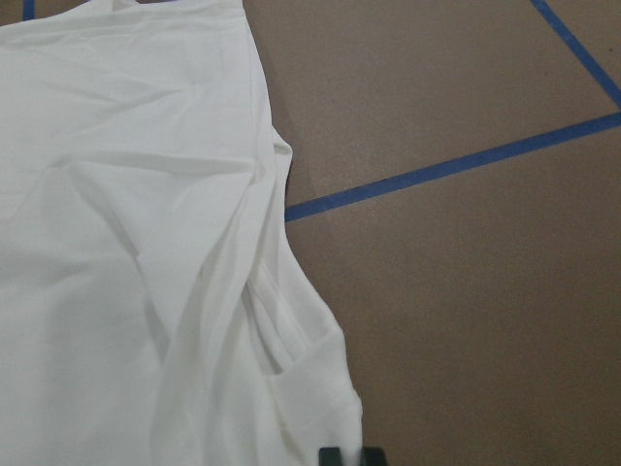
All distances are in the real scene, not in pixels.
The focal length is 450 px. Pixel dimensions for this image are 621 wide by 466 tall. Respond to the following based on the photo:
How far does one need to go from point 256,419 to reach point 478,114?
0.768ft

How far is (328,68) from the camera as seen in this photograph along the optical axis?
1.079 feet

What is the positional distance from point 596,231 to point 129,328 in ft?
0.859

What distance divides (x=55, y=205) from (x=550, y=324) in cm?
29.1

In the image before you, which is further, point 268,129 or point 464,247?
point 268,129

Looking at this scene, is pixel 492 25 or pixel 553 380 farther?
pixel 492 25

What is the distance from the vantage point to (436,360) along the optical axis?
8.91 inches

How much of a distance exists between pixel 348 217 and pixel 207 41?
18.9cm

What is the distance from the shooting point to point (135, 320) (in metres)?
0.235

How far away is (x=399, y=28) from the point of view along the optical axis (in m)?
0.344

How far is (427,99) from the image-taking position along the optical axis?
308 mm

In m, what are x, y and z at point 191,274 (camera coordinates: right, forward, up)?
(-0.061, 0.227, -0.022)

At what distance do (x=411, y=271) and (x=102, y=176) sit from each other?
0.198 meters

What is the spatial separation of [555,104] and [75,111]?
33.4 centimetres

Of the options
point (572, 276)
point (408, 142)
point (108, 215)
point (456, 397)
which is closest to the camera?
point (456, 397)

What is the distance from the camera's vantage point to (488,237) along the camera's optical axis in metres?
0.256

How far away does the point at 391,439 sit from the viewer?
21.0cm

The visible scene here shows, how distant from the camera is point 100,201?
27.1 centimetres

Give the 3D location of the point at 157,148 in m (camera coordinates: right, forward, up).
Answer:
(-0.102, 0.298, 0.055)

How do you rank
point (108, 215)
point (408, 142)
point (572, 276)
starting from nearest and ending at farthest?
point (572, 276) < point (108, 215) < point (408, 142)

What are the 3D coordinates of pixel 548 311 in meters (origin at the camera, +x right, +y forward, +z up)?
(0.124, 0.234, -0.042)

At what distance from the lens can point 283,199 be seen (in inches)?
10.61

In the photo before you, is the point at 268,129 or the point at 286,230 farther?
the point at 268,129
